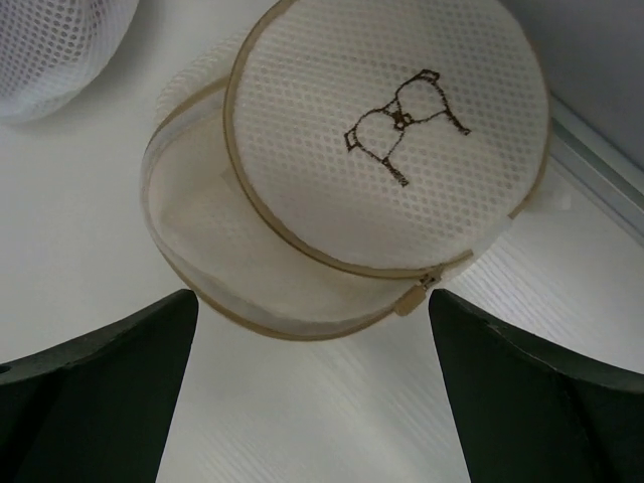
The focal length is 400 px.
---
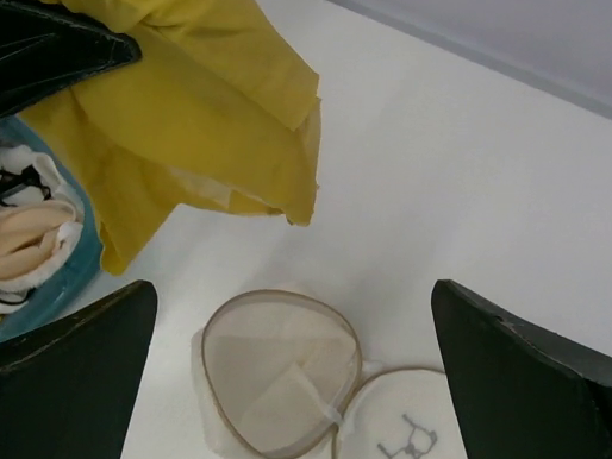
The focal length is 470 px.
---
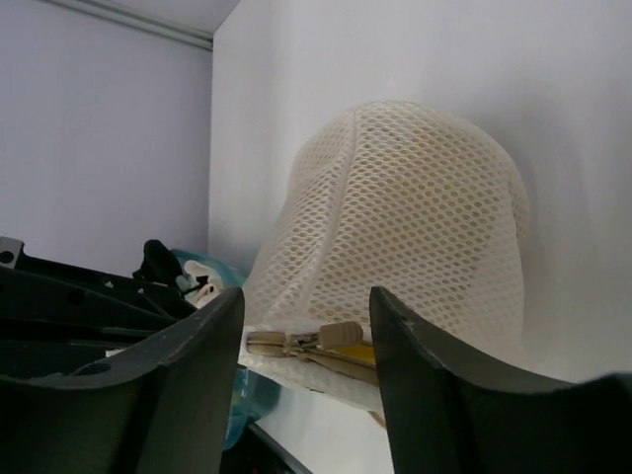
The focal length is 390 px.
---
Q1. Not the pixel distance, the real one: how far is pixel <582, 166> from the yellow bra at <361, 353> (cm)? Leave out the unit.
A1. 17.7

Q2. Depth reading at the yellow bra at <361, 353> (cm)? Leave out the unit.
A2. 15.9

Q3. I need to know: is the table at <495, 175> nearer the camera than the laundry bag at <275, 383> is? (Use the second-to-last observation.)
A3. no

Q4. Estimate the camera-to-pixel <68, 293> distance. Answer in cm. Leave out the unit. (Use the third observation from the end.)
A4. 25.7

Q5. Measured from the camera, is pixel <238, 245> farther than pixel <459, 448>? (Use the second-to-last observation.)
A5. yes

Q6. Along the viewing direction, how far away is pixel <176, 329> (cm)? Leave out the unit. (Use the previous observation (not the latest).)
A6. 52.7

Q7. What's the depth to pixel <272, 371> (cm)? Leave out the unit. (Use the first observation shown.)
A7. 23.1

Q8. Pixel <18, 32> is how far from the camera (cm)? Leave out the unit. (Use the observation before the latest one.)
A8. 19.9

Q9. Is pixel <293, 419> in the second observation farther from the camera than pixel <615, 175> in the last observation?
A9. yes

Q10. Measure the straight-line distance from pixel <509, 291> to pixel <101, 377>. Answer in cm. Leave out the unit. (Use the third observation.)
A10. 19.3

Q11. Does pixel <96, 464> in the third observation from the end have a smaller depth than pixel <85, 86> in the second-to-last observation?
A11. yes

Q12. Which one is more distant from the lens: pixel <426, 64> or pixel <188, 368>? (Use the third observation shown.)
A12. pixel <426, 64>

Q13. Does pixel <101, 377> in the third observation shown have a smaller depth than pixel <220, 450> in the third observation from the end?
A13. yes

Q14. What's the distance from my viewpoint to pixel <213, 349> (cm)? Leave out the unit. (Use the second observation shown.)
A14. 43.1

